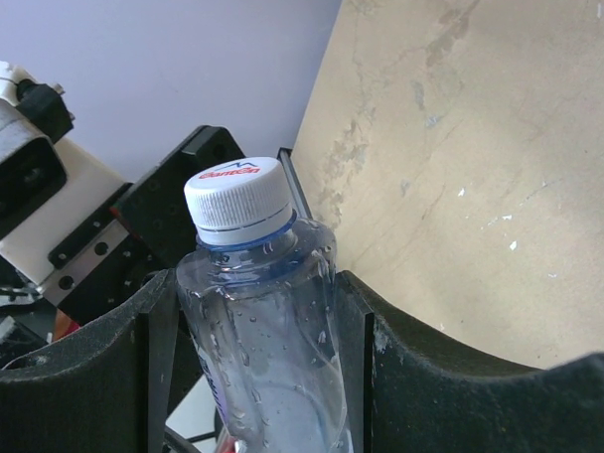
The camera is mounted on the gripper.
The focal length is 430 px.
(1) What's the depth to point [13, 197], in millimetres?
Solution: 148 mm
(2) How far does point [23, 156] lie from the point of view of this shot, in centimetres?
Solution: 13.9 cm
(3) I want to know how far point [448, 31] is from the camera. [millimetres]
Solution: 413 mm
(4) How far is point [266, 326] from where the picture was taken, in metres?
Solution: 0.126 m
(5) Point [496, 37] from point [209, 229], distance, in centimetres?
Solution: 33.3 cm
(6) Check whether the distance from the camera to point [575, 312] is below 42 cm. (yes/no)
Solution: yes
